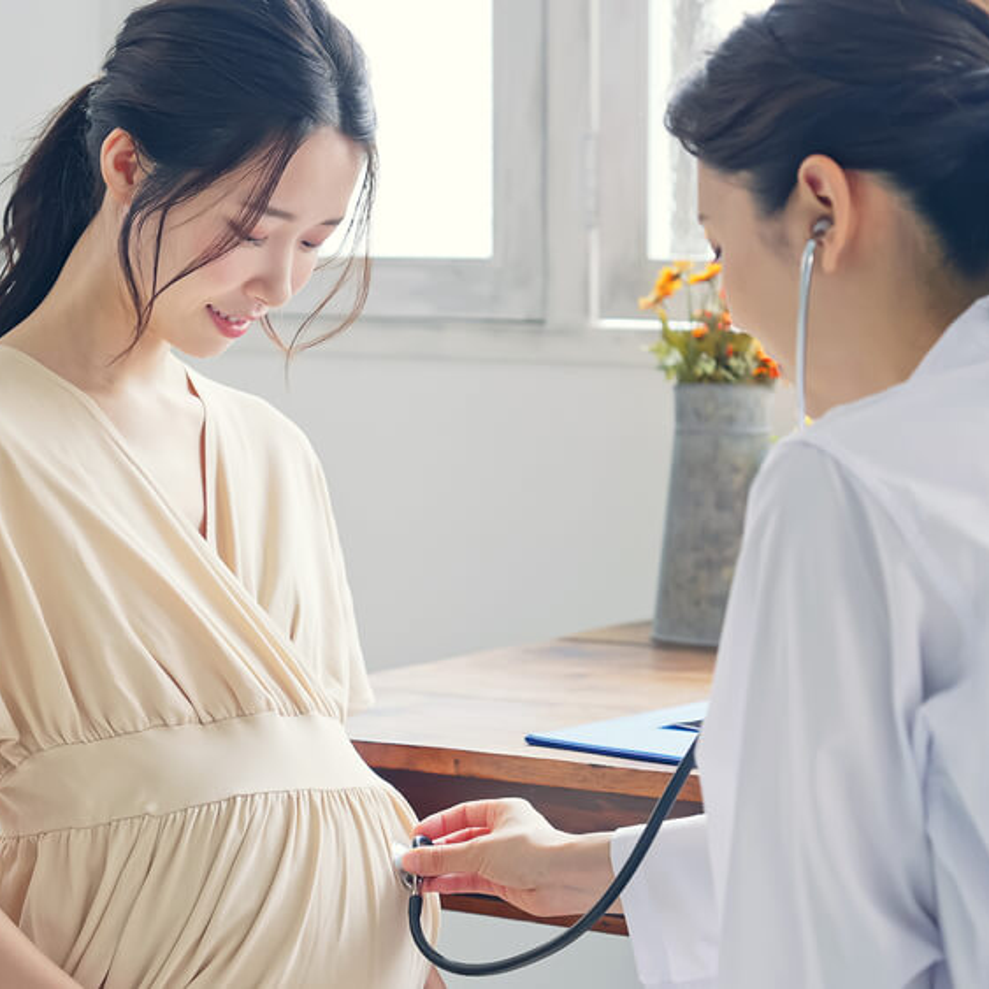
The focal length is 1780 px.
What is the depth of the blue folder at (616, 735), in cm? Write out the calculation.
Edge pixels: (525, 741), (707, 707)
Physical size ≈ 16.8 cm
Apparent size = √((707 - 525)² + (741 - 707)²) = 185 px
Depth = focal length · physical size / apparent size = 1780 · 16.8 / 185 = 161.6 cm
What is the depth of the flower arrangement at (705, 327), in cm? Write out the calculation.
Edge pixels: (673, 262), (746, 386)
Physical size ≈ 17.5 cm
Apparent size = √((746 - 673)² + (386 - 262)²) = 144 px
Depth = focal length · physical size / apparent size = 1780 · 17.5 / 144 = 216.3 cm
